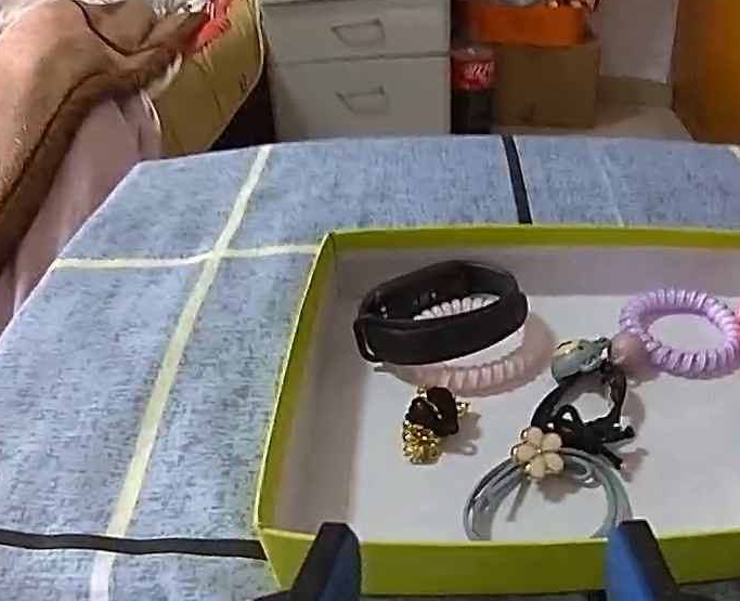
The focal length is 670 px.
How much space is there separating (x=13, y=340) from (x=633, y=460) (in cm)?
28.0

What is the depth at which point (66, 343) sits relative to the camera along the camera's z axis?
28.7 cm

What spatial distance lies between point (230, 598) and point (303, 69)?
129.2cm

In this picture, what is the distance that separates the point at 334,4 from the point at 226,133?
0.329 meters

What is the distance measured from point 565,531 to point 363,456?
7.2cm

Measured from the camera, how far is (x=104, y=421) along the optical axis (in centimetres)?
24.6

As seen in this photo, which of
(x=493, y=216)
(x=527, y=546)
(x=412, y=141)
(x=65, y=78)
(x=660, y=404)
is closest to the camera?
(x=527, y=546)

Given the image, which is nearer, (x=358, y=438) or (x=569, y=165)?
(x=358, y=438)

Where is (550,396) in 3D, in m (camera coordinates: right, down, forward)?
(0.064, 0.034, 0.229)

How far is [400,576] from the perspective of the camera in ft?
0.556

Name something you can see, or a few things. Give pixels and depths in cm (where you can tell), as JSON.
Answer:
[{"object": "black band", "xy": [439, 309]}, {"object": "shallow green-edged tray", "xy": [317, 371], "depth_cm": 24.4}, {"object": "purple coil tie", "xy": [682, 329]}]

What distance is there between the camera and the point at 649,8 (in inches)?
61.82

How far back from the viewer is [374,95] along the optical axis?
1.367 metres

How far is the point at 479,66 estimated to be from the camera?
1450 mm

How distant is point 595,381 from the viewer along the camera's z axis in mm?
236

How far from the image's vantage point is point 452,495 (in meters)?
0.206

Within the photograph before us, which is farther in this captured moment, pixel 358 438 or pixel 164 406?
pixel 164 406

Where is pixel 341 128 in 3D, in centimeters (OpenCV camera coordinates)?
(-6.8, -37.3, 141.8)
